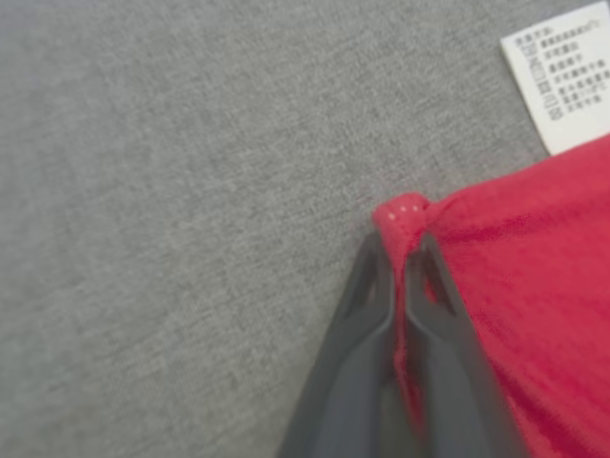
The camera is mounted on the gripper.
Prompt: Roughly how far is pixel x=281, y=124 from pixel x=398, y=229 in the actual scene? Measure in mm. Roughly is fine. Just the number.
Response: 35

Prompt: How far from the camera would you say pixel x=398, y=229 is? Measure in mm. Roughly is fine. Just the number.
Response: 93

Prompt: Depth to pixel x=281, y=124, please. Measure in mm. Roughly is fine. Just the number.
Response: 107

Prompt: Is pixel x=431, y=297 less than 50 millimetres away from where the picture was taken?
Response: No

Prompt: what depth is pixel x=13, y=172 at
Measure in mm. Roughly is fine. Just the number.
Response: 115

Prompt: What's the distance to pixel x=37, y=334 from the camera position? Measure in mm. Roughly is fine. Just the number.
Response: 100

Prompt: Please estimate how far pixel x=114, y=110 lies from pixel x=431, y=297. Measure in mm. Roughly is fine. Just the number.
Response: 82

